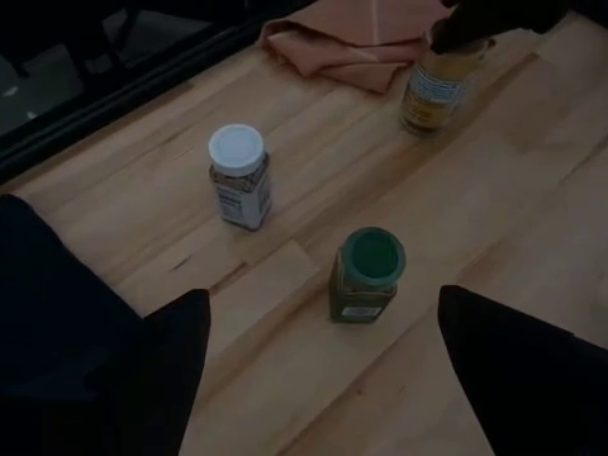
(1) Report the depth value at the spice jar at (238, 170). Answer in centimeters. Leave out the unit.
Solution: 32.5
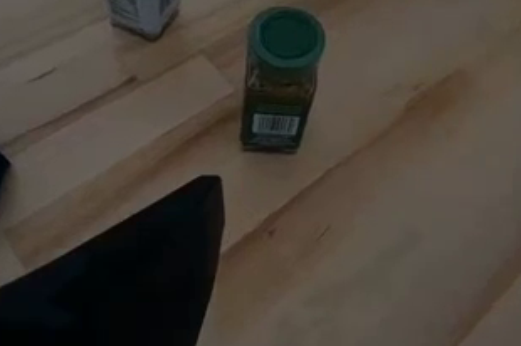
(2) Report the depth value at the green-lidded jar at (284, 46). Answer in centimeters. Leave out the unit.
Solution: 31.0
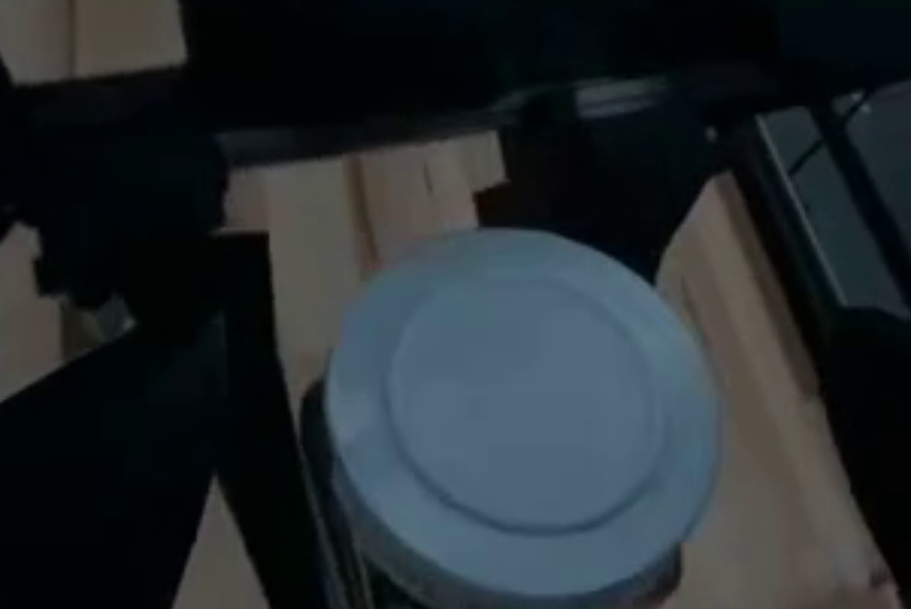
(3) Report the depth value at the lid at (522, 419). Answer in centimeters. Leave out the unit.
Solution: 11.2
